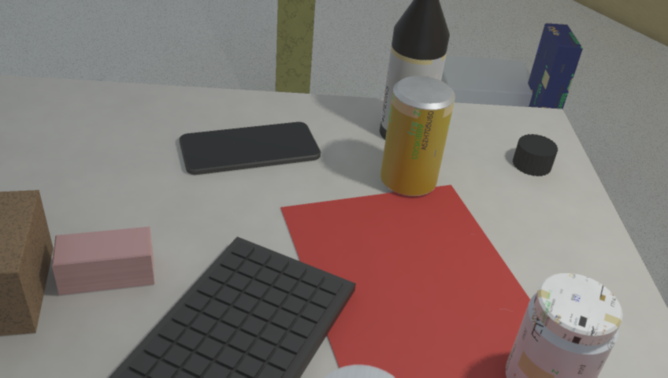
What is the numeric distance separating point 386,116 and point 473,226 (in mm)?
187

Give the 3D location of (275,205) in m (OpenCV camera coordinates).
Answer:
(-0.064, 0.018, 0.738)

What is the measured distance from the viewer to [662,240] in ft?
6.670

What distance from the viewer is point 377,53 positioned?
2852 mm

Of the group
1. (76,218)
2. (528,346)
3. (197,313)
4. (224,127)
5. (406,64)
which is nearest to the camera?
(528,346)

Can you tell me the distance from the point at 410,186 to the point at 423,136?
2.62 inches

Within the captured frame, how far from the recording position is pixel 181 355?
55.1 centimetres

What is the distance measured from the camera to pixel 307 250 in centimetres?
68.3

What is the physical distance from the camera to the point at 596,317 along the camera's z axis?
0.503m

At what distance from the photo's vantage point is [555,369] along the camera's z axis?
1.696ft

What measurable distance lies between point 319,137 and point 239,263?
0.260m

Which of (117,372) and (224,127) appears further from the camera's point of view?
(224,127)

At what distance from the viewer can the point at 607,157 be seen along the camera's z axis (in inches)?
93.06

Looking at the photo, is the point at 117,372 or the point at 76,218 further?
the point at 76,218

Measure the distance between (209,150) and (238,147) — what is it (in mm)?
34

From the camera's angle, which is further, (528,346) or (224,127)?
(224,127)

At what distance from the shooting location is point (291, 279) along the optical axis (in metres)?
0.627

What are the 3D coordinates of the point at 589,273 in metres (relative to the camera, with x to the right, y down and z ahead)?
(0.261, 0.086, 0.692)

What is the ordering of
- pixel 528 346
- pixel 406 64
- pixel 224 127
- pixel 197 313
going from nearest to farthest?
pixel 528 346
pixel 197 313
pixel 406 64
pixel 224 127

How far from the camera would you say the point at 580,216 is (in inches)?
30.10

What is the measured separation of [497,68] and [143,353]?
2021 millimetres

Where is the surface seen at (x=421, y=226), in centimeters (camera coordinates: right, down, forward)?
(9.4, 4.0, 72.7)

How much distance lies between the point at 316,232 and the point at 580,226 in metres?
0.294
